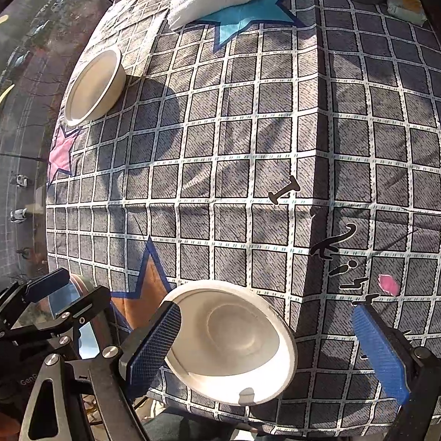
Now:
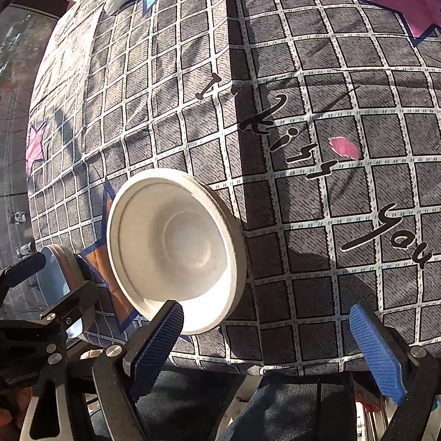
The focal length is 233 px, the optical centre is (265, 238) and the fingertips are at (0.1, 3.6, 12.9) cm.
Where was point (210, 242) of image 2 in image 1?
[257, 333]
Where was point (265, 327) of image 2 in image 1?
[286, 402]
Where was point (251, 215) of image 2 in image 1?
[300, 327]
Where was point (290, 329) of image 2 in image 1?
[304, 405]
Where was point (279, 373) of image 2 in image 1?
[288, 434]
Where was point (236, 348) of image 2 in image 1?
[255, 411]
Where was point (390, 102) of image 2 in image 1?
[436, 249]
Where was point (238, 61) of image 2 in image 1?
[321, 174]
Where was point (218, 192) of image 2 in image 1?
[273, 299]
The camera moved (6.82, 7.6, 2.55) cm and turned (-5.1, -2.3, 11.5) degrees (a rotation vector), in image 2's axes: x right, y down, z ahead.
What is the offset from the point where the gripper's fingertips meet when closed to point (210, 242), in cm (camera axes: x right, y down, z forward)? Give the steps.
In image 1: (257, 333)
Lens distortion: small
Without the rotation = (257, 333) rotated by (5.1, 2.3, -11.5) degrees = (283, 309)
Disparity in x = 283 - 210 = 73 px
Pixels from centre = 283 - 265 = 18 px
Depth = (focal length * move right - pixels from centre * move ahead) / disparity = (233 * 6.82 - 18 * 2.55) / 73 = (1589.06 - 45.9) / 73 = 1543.16 / 73 = 21.1 cm
Right of the camera = (x - centre x) * depth / focal length = (210 - 265) * 21.1 / 233 = -5.0 cm
Down from the camera = (y - centre y) * depth / focal length = (242 - 238) * 21.1 / 233 = 0.4 cm
From the fingertips = (right, down, depth) - fingertips = (-5.0, 0.4, 21.1) - (0.1, 3.6, 12.9) = (-5.1, -3.2, 8.2) cm
Between the fingers? no
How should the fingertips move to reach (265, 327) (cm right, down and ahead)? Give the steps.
In image 1: (286, 402)
Lens distortion: too large to triangulate
Depth ~ 21.1 cm
Right of the camera ~ 0.0 cm
Down from the camera ~ 8.5 cm
From the fingertips = (right, down, depth) - fingertips = (0.0, 8.5, 21.1) - (0.1, 3.6, 12.9) = (-0.1, 4.9, 8.2) cm
Between the fingers? no
